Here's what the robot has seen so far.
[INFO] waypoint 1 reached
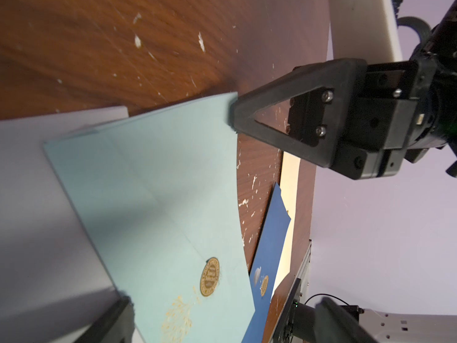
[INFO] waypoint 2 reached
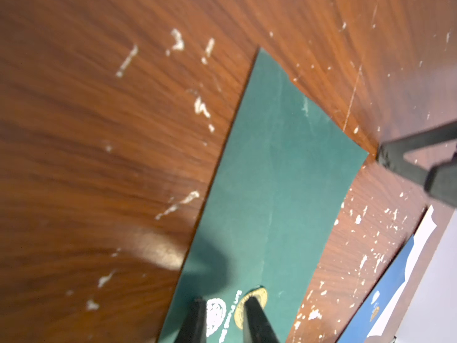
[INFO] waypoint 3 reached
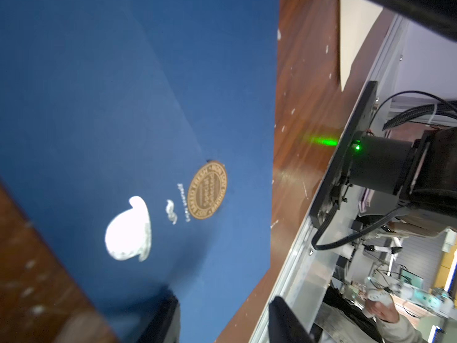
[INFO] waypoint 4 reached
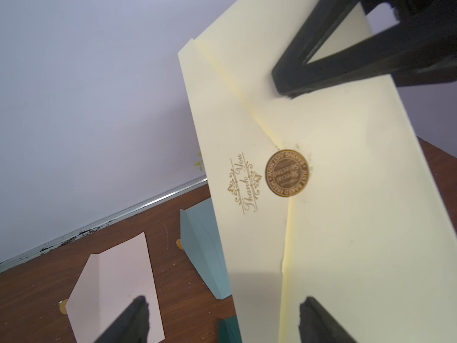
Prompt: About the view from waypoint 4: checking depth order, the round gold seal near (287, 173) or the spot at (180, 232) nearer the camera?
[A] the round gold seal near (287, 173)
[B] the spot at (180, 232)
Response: A

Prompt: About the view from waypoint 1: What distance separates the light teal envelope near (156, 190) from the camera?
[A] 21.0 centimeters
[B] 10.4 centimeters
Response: B

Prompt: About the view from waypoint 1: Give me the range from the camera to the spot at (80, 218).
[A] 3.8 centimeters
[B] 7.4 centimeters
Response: B

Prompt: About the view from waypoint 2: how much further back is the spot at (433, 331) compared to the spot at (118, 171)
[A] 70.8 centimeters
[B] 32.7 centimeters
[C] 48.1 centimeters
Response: C

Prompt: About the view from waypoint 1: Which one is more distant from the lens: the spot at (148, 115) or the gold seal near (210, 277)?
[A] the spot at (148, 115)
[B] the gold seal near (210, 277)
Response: B

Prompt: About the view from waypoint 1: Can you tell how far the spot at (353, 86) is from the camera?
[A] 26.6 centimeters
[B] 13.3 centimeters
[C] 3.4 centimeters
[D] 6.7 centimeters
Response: B

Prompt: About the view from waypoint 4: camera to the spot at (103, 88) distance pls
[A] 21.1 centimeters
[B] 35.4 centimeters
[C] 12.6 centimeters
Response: B

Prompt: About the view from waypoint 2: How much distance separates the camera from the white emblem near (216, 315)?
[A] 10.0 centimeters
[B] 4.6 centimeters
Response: A

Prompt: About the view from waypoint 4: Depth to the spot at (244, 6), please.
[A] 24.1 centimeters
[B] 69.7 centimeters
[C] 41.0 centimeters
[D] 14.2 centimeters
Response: D

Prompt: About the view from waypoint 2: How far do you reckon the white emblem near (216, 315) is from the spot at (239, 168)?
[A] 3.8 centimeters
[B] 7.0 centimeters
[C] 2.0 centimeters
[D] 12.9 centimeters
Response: B

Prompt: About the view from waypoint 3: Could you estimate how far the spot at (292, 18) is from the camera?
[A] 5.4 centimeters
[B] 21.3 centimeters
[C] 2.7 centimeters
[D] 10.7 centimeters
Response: D

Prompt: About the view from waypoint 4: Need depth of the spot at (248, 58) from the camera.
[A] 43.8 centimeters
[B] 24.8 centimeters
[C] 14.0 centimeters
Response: C

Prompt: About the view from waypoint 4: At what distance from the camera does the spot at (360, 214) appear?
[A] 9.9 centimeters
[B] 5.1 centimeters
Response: A

